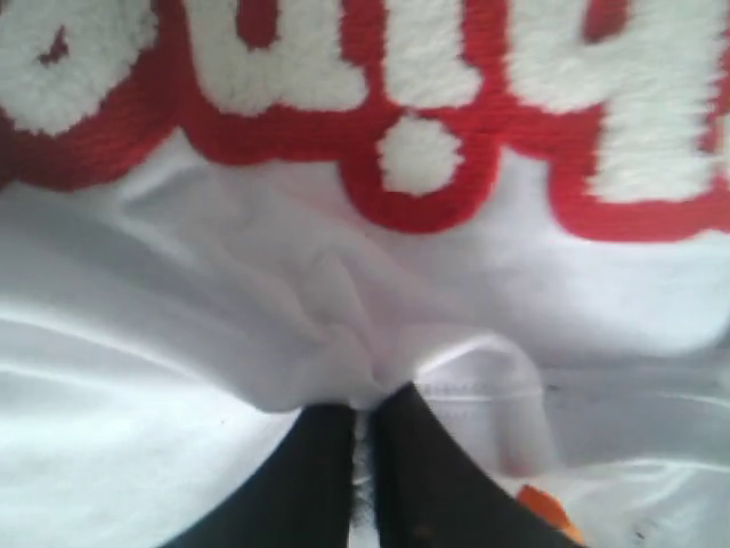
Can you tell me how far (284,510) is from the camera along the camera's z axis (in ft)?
0.222

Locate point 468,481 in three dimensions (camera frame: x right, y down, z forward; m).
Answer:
(0.014, 0.031, 0.076)

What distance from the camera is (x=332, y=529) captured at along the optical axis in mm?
65

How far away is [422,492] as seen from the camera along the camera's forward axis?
72mm

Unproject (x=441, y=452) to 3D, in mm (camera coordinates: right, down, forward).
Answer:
(12, 30, 83)

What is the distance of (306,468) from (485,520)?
2.5 cm

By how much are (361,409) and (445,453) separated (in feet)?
0.070

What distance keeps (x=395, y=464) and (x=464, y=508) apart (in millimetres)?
14

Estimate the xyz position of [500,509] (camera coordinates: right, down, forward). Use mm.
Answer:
(17, 31, 69)

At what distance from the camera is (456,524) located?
0.065 meters

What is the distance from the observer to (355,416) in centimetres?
9.8

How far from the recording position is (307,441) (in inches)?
3.36

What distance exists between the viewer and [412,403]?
9.8 centimetres

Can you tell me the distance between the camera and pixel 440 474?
7.7 cm

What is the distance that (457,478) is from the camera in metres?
0.076
